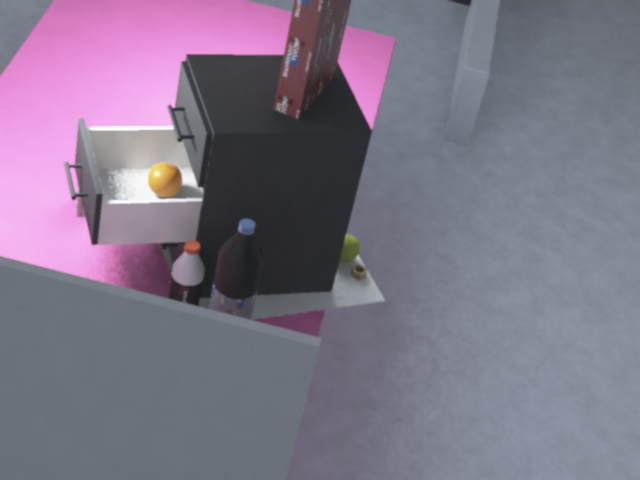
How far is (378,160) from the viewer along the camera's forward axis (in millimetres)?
4542

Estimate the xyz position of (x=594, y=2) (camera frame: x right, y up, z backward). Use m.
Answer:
(1.150, 0.995, -5.716)

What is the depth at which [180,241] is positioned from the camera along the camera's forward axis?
9.100 ft

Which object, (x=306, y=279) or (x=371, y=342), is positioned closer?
(x=306, y=279)

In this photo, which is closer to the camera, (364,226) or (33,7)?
(364,226)

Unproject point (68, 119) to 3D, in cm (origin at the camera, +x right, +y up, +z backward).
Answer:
(-60.5, 29.0, -328.2)

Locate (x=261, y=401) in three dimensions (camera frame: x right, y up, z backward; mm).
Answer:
(-92, -253, -2138)

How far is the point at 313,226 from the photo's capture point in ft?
9.279

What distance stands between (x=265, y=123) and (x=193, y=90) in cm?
17.2

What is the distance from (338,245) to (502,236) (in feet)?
5.111

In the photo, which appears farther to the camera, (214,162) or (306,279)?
(306,279)

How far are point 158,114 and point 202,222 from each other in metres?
0.703

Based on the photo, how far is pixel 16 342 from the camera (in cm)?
215.2

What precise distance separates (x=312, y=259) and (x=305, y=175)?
9.18 inches

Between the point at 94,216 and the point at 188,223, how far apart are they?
0.635ft

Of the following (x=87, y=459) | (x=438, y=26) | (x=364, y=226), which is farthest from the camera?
(x=438, y=26)

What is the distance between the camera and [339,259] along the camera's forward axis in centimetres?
291.6

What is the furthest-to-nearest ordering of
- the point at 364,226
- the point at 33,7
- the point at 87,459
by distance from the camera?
the point at 33,7
the point at 364,226
the point at 87,459

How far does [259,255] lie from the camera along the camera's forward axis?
2632 millimetres

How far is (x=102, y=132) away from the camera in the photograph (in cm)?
284.6

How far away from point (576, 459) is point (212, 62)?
61.49 inches

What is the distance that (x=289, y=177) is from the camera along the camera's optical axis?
272.3cm

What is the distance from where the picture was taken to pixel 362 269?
9.933 feet
